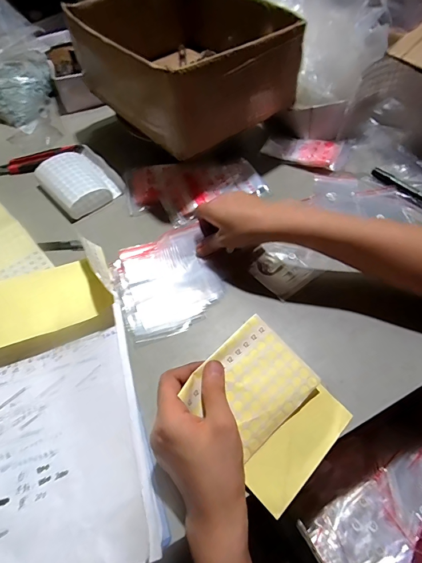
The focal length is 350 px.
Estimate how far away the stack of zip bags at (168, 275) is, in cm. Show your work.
Edges: (122, 317), (220, 277)
True size ≈ 13.9 cm
Size in the image = √((220 − 122)² + (317 − 277)²) = 106 px
Depth = focal length × true size ÷ size in the image = 350 × 13.9 ÷ 106 = 45.9 cm
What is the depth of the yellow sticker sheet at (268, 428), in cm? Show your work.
Edges: (211, 354), (316, 469)
True size ≈ 15.3 cm
Size in the image = √((316 − 211)² + (469 − 354)²) = 156 px
Depth = focal length × true size ÷ size in the image = 350 × 15.3 ÷ 156 = 34.3 cm
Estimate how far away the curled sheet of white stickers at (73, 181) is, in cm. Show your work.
Edges: (54, 155), (102, 207)
True size ≈ 11.8 cm
Size in the image = √((102 − 54)² + (207 − 155)²) = 71 px
Depth = focal length × true size ÷ size in the image = 350 × 11.8 ÷ 71 = 58.2 cm
